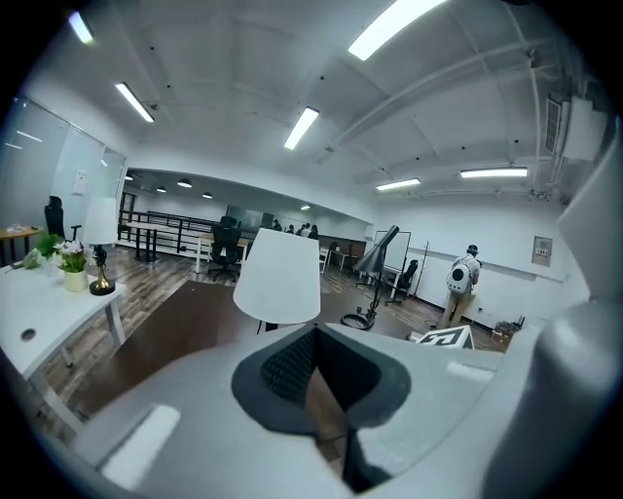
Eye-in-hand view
Query: Do you think the lamp at 279,279 or the surface at 395,276 is closer to the camera?
Result: the lamp at 279,279
Query: Distance from camera to the surface at 177,247: does it exceed 20 ft? Return a boolean.
Result: false
Query: Looking at this photo, what's the depth of the surface at 420,220?
Result: 11.8 ft
Query: If I'm looking through this camera, how far away is the surface at 424,269?
Result: 11.2 ft
